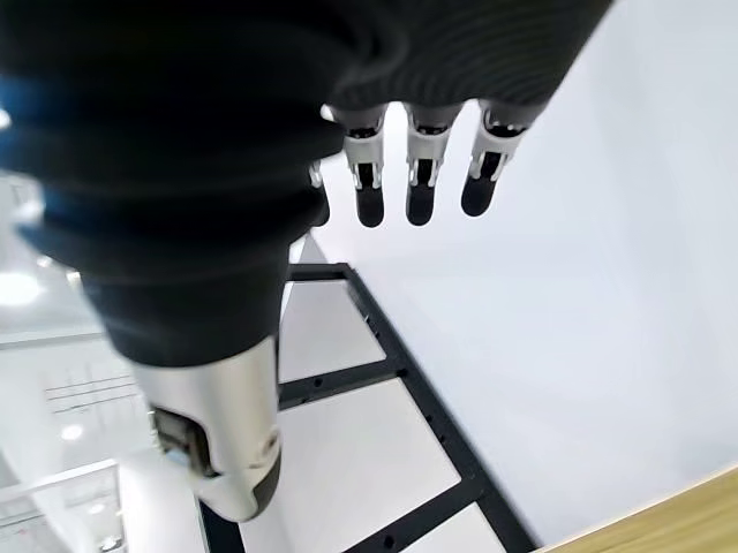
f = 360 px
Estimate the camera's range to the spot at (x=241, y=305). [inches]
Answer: About 2.3 in.
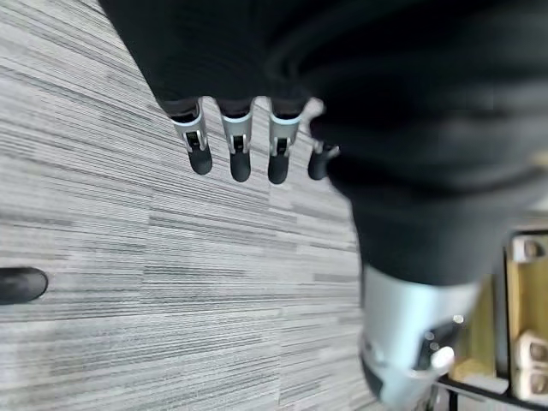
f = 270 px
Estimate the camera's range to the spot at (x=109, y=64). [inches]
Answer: About 23.0 in.
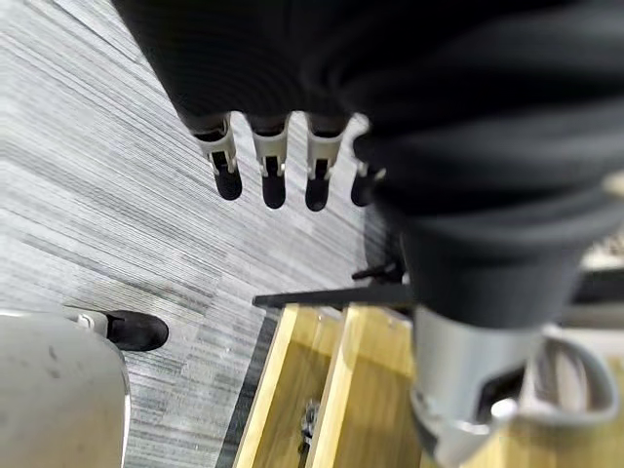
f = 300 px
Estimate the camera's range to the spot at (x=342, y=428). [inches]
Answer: About 17.1 in.
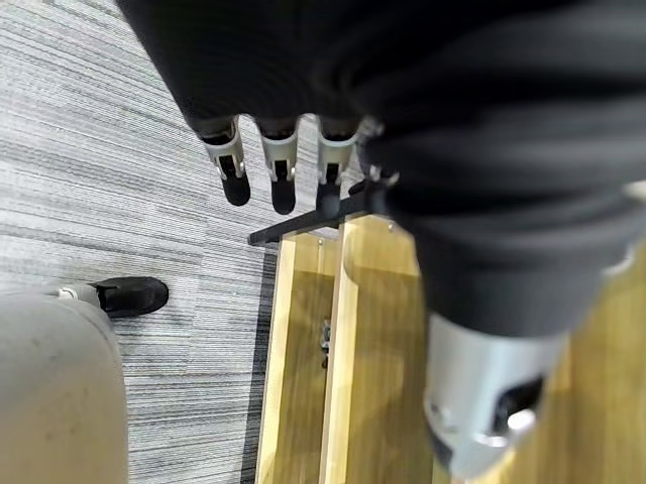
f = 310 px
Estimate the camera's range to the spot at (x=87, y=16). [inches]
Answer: About 21.2 in.
